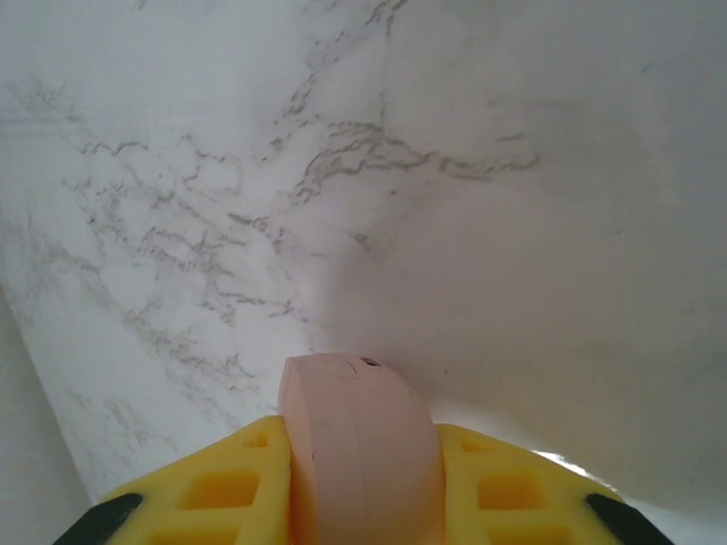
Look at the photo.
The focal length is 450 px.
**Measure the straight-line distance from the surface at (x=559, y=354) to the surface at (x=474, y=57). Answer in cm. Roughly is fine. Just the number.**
6

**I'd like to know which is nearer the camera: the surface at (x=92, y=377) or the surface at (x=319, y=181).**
surface at (x=319, y=181)

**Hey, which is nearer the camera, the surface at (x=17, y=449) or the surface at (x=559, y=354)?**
surface at (x=559, y=354)

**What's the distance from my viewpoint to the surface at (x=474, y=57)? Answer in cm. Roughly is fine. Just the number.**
8

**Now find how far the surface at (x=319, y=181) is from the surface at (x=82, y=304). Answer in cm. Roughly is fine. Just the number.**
27

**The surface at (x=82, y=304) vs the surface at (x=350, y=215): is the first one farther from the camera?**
yes

